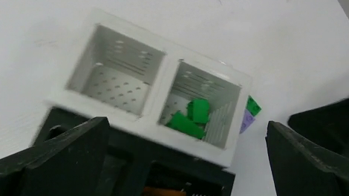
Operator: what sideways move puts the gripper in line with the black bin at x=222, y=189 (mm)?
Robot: right: 30 mm
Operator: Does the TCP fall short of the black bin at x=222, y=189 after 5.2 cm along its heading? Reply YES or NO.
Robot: NO
